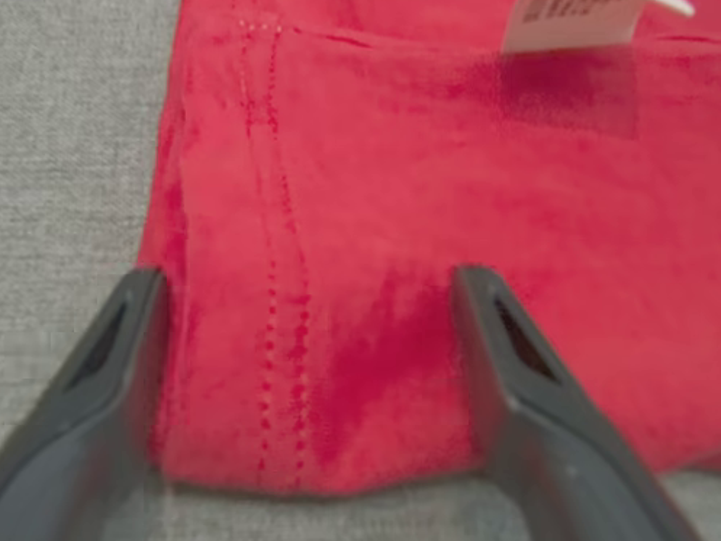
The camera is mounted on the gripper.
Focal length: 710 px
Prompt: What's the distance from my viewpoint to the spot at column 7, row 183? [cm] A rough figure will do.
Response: ~12 centimetres.

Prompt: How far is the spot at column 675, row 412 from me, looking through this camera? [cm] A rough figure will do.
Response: ~11 centimetres.

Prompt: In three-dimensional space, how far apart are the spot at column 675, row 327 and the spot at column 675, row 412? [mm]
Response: ~16 millimetres.

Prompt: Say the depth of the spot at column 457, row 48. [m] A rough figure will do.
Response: ~0.14 metres.

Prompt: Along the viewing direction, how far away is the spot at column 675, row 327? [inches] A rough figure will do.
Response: ~5 inches.

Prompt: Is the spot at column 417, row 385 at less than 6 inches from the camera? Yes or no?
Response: Yes.

